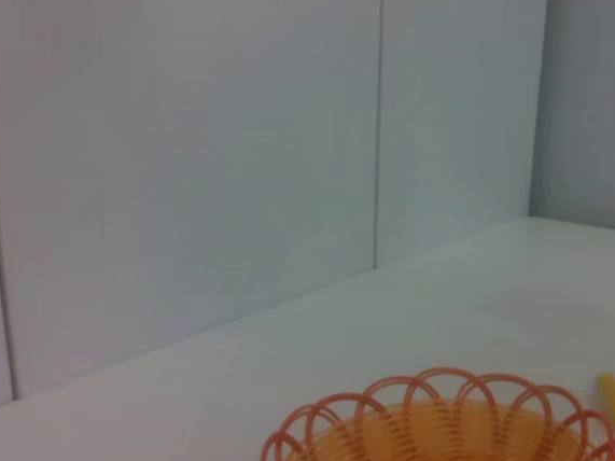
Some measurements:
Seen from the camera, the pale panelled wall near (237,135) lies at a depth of 0.523 metres.
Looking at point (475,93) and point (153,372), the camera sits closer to point (153,372).
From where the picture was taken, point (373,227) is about 0.688 metres away.
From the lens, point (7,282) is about 0.410 metres away.
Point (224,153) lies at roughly 0.516 metres from the camera.
